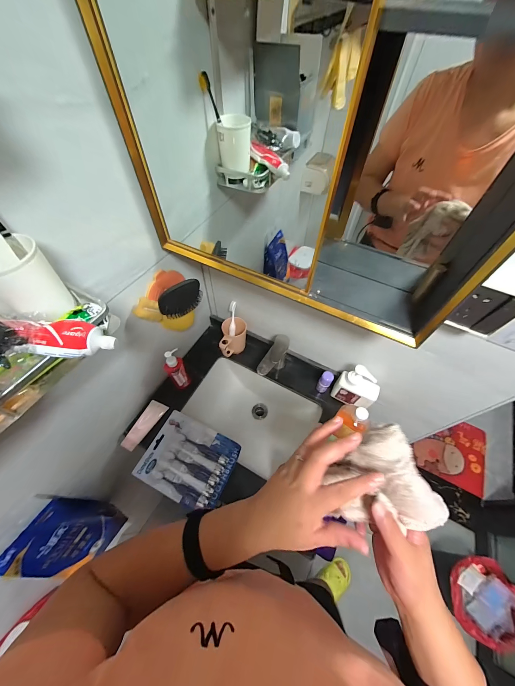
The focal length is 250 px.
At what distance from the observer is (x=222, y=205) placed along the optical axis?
0.70 m

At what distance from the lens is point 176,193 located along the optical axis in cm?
57.5

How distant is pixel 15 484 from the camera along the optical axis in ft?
1.70

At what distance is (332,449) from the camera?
290 mm

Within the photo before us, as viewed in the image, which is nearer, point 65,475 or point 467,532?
point 65,475

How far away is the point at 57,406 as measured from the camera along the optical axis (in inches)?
20.46

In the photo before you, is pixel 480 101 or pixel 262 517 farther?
pixel 480 101

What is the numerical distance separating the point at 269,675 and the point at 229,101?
3.065 ft

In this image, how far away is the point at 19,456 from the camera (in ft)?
1.62

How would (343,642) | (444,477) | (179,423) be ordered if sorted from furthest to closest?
(444,477) → (179,423) → (343,642)

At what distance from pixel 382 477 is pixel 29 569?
2.749 ft

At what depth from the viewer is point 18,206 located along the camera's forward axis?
1.101 feet

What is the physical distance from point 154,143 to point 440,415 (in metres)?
0.96

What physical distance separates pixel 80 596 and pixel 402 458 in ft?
1.29

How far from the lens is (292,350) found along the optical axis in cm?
83.7

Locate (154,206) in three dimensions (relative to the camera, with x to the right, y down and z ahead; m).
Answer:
(-0.200, -0.266, 0.491)

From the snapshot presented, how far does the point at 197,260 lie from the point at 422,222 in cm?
57.1

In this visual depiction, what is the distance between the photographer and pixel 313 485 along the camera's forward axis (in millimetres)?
294

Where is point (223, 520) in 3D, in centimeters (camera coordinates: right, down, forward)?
(-4.5, 23.3, 32.9)

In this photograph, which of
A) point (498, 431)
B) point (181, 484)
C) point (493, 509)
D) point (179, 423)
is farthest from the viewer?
point (498, 431)

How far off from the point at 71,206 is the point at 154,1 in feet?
1.12

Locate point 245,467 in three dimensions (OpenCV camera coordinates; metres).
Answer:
(-0.034, 0.343, 0.695)

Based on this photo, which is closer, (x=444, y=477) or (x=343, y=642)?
(x=343, y=642)
